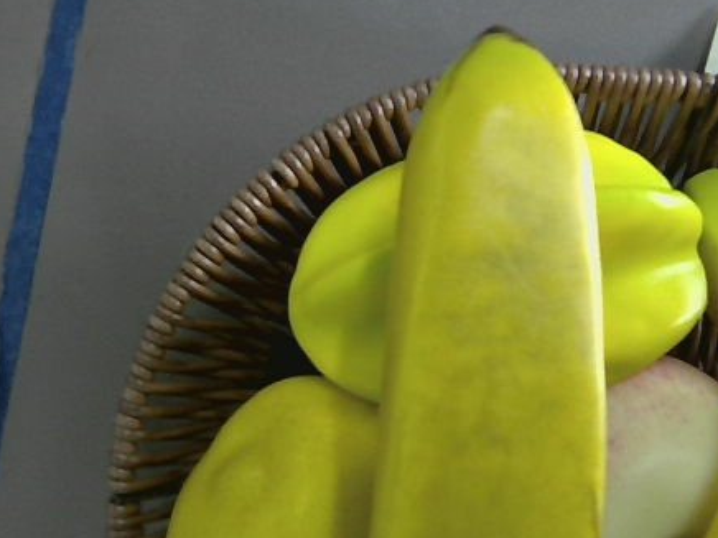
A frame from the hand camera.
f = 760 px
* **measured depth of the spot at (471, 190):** 0.130 m
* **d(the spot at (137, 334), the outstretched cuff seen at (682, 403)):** Not in this picture
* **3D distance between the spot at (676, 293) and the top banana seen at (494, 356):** 0.075 m
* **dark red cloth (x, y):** Dark red cloth not found
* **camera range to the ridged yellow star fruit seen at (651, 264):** 0.178 m
